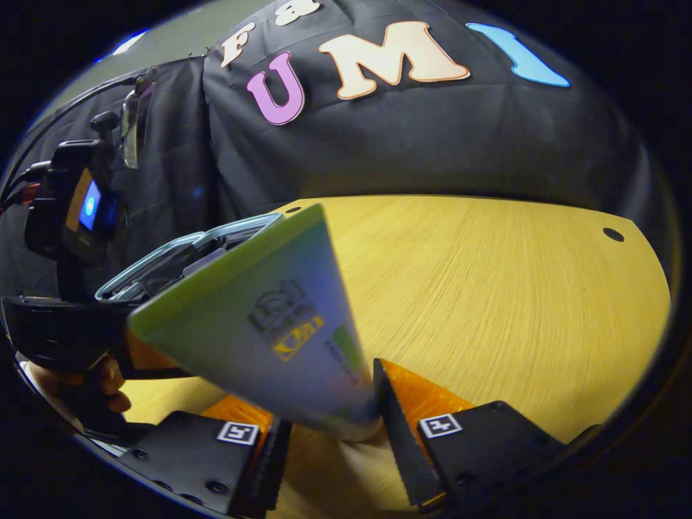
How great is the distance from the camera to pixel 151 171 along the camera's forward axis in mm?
684

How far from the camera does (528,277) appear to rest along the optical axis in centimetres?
20.6

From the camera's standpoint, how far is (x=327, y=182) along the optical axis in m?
0.723

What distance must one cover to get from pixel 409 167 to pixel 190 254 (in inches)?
22.59

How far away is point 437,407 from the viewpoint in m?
0.076

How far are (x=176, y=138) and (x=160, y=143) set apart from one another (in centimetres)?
9.0

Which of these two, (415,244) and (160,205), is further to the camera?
(160,205)

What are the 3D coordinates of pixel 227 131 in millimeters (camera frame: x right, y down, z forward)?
(-517, -664, 791)

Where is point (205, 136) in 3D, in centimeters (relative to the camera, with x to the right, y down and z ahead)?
(-67.7, -70.6, 83.6)

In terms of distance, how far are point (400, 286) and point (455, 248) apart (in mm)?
116

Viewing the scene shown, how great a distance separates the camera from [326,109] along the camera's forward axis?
54.3 centimetres

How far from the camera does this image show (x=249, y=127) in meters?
0.722

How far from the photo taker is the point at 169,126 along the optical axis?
2.214 feet

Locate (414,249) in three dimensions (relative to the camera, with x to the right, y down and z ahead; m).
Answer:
(0.101, -0.017, 0.331)

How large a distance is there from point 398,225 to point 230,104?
0.939 m

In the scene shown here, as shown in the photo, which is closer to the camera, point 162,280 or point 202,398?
point 202,398

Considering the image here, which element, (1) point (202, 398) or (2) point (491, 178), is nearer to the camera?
(1) point (202, 398)

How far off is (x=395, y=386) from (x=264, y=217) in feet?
1.325

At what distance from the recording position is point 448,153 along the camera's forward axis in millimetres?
466

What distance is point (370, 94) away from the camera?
45.6 centimetres

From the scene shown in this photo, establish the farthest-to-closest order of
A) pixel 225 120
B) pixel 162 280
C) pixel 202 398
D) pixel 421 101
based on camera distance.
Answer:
pixel 225 120 > pixel 421 101 > pixel 162 280 > pixel 202 398

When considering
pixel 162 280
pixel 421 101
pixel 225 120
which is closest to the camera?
pixel 162 280

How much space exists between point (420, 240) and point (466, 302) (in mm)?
166
